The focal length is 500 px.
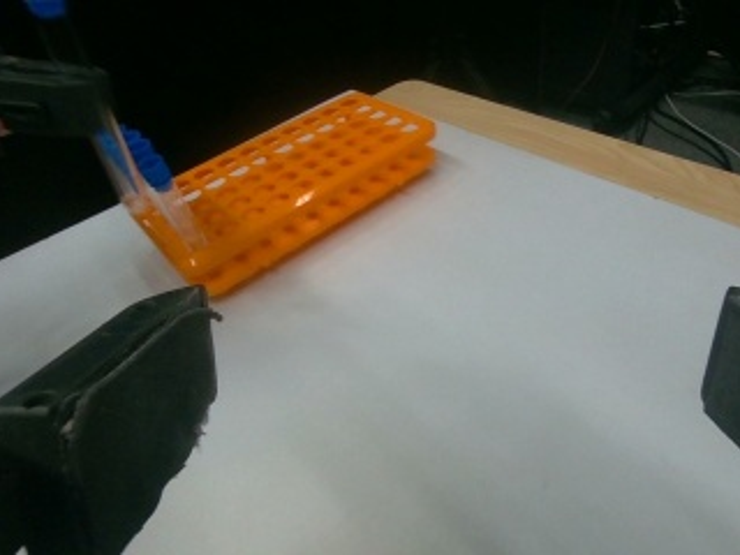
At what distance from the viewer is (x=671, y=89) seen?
1717mm

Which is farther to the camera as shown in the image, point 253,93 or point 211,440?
point 253,93

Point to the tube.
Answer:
[142,174]

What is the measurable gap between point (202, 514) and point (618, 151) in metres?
0.454

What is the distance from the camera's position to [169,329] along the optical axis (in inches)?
2.96

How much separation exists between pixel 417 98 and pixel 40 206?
0.530m

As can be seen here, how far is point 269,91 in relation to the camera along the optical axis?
115.9 cm

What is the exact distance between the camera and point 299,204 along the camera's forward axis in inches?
14.94

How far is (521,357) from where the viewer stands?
0.298 m

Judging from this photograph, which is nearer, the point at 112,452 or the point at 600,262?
the point at 112,452

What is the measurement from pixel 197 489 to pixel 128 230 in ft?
0.955

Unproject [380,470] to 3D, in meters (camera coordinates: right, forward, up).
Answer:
(0.006, 0.265, -0.102)

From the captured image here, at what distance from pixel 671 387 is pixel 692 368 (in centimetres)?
1.9

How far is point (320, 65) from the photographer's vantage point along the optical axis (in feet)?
4.120

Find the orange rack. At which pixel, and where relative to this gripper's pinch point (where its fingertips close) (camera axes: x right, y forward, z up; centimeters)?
(299, 174), offset (-7.3, 29.8, 8.9)

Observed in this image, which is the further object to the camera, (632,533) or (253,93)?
(253,93)

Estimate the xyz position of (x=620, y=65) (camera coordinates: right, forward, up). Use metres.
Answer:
(0.733, 1.408, 0.618)

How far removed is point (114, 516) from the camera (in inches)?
2.54

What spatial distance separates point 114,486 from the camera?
65mm
